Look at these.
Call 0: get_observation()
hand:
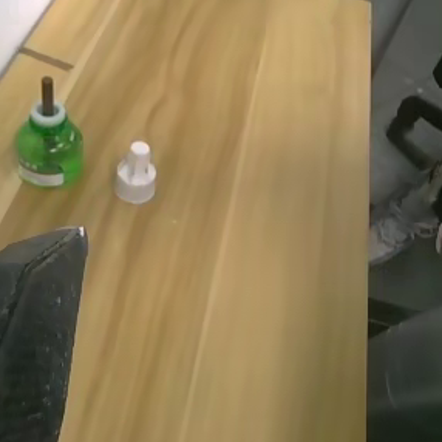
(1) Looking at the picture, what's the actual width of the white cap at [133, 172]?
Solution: 2.5 cm.
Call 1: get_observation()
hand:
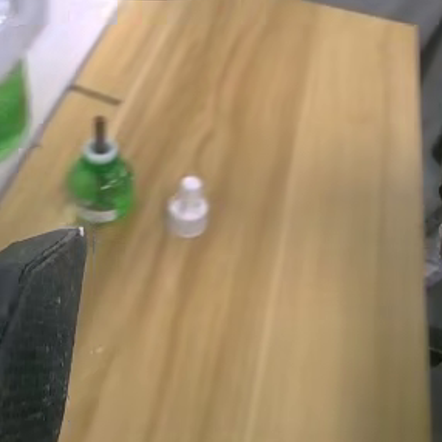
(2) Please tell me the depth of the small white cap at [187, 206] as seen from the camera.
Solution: 39.2 cm.
